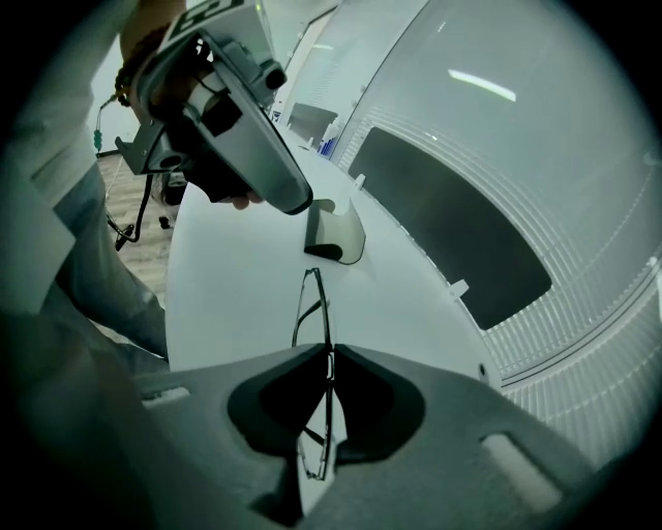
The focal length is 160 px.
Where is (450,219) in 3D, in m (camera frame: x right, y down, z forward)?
(0.328, -0.120, 0.361)

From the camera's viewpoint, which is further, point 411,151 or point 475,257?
point 411,151

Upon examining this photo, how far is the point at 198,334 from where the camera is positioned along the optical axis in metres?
0.122

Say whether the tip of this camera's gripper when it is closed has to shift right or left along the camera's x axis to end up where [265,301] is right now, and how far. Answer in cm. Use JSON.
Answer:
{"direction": "left", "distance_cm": 7.2}

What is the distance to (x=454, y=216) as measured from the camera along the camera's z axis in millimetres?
351

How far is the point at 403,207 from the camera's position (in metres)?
0.467

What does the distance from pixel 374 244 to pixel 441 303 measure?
215 mm

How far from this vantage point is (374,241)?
0.362 meters

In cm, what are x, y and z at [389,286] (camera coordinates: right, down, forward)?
(11.0, 4.3, 28.3)

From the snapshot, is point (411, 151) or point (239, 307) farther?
point (411, 151)

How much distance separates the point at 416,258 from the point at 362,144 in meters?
0.525

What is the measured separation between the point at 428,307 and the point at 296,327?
10.84 inches

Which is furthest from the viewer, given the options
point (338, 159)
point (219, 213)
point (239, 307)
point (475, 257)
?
point (338, 159)

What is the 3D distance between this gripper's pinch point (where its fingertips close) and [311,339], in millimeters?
73

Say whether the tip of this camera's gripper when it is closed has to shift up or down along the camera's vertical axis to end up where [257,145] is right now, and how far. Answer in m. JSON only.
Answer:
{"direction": "up", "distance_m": 0.117}

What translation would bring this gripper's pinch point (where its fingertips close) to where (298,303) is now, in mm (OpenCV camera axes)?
(-34, -3, 84)

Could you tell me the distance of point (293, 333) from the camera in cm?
16.5

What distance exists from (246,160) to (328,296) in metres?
0.182

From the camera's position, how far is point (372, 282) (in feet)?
0.888

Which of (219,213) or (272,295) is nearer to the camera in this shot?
(272,295)

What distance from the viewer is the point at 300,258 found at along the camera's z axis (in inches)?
9.42

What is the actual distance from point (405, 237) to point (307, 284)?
0.376 metres

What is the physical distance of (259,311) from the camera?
0.165 meters

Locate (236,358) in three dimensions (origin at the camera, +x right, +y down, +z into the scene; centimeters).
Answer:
(-9.3, 9.3, 12.6)

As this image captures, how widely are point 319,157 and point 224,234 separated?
692 mm

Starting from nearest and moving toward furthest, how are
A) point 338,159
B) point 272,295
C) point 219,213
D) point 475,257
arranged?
1. point 272,295
2. point 219,213
3. point 475,257
4. point 338,159

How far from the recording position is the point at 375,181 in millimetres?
537
